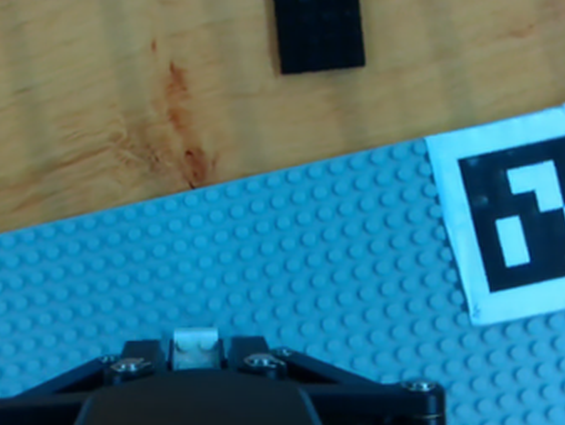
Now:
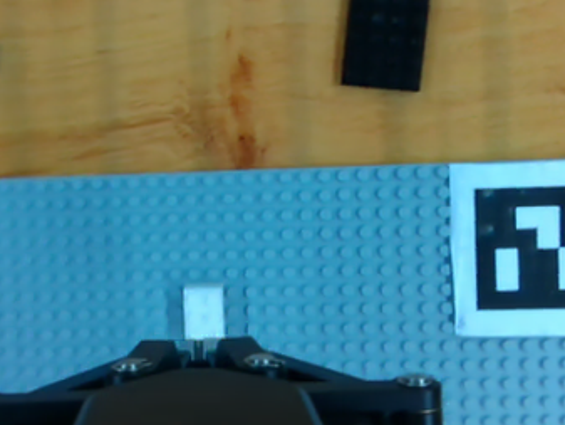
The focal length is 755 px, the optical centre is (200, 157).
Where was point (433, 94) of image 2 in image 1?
[381, 65]
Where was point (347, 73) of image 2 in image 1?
[286, 60]
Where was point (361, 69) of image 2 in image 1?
[299, 54]
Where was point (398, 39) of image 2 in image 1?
[331, 14]
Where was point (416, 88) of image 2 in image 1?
[362, 62]
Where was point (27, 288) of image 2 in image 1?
out of view
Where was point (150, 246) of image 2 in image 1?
[111, 289]
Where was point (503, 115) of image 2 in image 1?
[460, 72]
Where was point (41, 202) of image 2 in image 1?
out of view
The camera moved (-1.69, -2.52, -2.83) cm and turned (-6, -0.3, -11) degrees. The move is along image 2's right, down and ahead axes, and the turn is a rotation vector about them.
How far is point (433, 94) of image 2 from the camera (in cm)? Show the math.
Match in image 1: (381, 65)
Lens distortion: small
Without the rotation = (381, 65) rotated by (6, 0.3, 11) degrees = (410, 21)
Parallax in y = 21 − 94 = -73 px
Pixels from centre = 21 − 157 = -136 px
Depth = (focal length × move down − pixels from centre × move ahead) / parallax = (755 × (-2.52) − (-136) × (-2.83)) / (-73) = (-1902.6 − 384.88) / (-73) = -2287.48 / (-73) = 31.3 cm
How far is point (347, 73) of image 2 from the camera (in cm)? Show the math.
Match in image 1: (286, 60)
Lens distortion: small
Without the rotation = (286, 60) rotated by (6, 0.3, 11) degrees = (316, -2)
Parallax in y = -2 − 73 = -75 px
Pixels from centre = -2 − 157 = -159 px
Depth = (focal length × move down − pixels from centre × move ahead) / parallax = (755 × (-2.52) − (-159) × (-2.83)) / (-75) = (-1902.6 − 449.97) / (-75) = -2352.57 / (-75) = 31.4 cm
